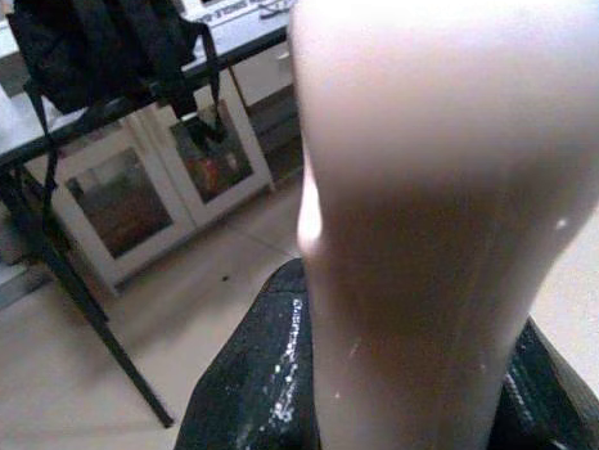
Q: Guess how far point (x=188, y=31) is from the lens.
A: about 92.4 cm
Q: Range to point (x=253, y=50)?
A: about 95.8 cm
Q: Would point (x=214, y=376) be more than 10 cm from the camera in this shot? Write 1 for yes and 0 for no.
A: 0
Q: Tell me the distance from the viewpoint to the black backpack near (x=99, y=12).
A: about 76.2 cm
